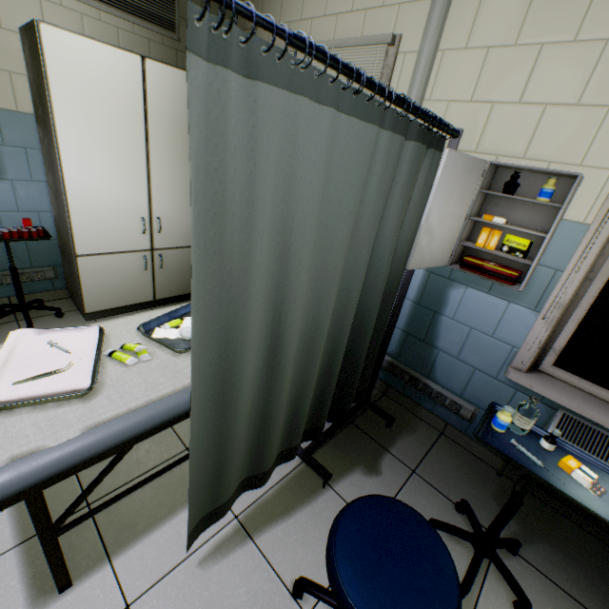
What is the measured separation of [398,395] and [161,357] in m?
1.84

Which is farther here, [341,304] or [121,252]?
[121,252]

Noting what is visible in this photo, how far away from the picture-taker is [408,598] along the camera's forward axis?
0.89 meters

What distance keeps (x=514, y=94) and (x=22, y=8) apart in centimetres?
328

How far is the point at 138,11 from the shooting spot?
256 centimetres

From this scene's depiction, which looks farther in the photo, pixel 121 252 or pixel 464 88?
pixel 121 252

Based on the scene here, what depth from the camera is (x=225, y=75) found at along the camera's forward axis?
599 millimetres

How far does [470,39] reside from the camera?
168cm

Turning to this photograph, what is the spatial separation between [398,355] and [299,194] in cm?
185

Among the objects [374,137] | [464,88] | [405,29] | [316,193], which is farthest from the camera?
[405,29]

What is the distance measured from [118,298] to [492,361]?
3103mm

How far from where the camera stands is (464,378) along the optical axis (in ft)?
6.88

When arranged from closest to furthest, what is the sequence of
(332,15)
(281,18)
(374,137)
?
(374,137) → (332,15) → (281,18)

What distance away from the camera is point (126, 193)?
2535 mm

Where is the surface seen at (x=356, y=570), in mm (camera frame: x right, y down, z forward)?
(158, 810, 928)

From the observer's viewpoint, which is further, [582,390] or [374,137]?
[582,390]

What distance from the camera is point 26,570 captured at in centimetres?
123

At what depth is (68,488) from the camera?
1.52 m

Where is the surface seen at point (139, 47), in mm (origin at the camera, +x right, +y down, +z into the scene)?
(-1447, -2255, 2668)

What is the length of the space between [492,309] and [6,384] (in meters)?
2.40

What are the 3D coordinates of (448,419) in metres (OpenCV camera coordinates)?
(1.06, 0.84, 2.24)

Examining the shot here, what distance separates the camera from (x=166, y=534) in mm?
1417

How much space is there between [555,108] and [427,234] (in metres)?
0.86
